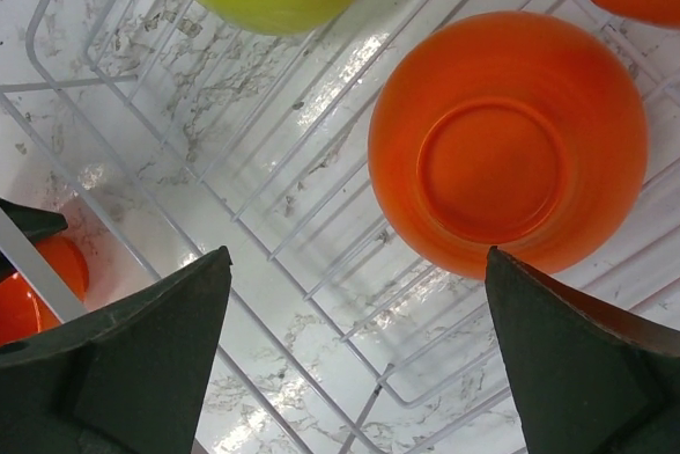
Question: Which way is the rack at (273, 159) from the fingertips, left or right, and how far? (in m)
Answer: 0.048 meters left.

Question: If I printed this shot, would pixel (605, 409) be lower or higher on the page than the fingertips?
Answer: Pixel (605, 409) is lower in the shot.

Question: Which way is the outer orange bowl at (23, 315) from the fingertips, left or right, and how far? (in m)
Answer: 0.231 meters left.

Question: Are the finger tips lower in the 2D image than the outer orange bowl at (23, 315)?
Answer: No.

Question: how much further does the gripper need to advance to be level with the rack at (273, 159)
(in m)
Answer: Roughly 0.105 meters.

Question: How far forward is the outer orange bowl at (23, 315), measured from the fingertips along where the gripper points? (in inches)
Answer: It's 2.4 inches.

